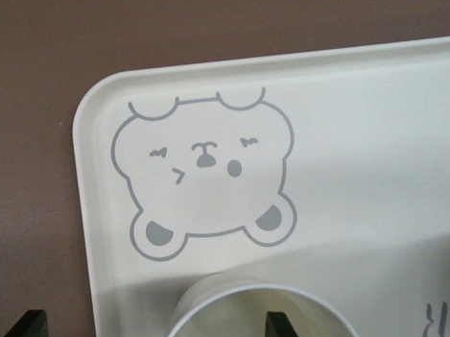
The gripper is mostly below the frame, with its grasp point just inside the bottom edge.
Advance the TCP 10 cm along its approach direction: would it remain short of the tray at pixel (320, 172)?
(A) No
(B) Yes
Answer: (A)
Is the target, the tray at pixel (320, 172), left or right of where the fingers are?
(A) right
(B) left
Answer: (A)
